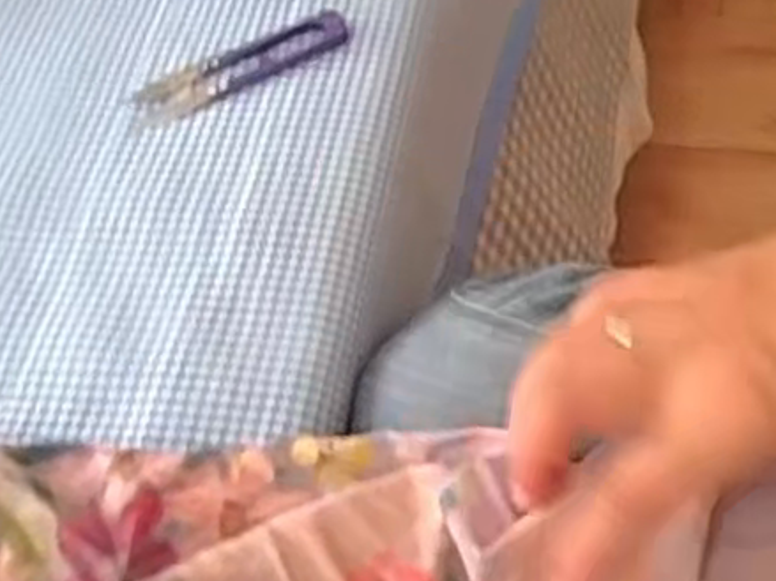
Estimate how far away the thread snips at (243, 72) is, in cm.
53.0
